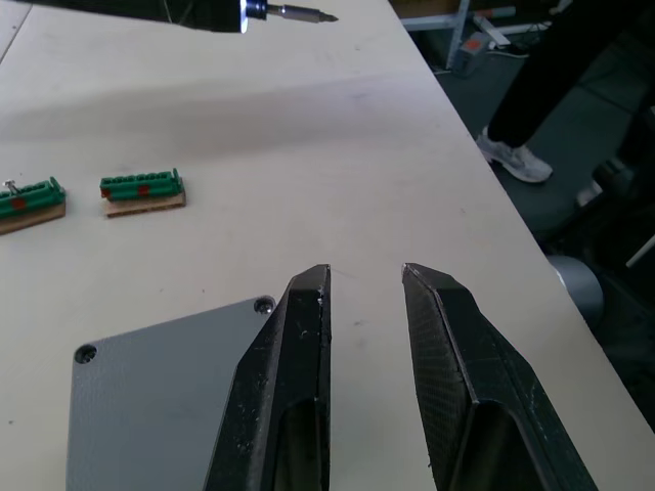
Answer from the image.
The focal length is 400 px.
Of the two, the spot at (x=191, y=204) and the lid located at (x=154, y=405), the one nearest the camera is the lid located at (x=154, y=405).
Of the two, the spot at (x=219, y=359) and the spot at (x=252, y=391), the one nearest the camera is the spot at (x=252, y=391).
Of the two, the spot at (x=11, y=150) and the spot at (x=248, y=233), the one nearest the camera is the spot at (x=248, y=233).
